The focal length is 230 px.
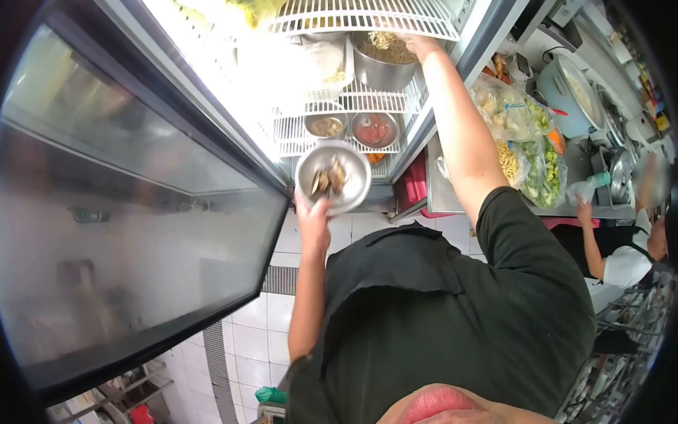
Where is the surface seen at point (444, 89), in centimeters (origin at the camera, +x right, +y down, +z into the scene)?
(17.7, -20.4, 31.2)

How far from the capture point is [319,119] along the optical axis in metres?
0.760

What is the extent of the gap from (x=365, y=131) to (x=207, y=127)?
0.523 meters

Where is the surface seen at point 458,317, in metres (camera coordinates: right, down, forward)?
(0.124, 0.108, 0.195)

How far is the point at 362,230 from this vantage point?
1.563 m

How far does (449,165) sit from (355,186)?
20.6 cm

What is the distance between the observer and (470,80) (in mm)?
315

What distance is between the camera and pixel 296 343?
42.8 centimetres

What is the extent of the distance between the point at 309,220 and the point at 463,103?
35.0 cm

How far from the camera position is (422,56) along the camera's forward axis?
0.315 meters

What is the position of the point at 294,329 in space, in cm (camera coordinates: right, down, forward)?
(-9.3, 24.6, 43.0)

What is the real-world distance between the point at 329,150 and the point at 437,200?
0.423m

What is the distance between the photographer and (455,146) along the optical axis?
1.078 ft

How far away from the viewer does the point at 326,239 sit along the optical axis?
0.468 m

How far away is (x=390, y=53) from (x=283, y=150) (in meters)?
0.475

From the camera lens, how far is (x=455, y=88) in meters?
0.296

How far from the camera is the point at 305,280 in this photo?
0.436 metres

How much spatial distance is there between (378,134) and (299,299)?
0.577 m
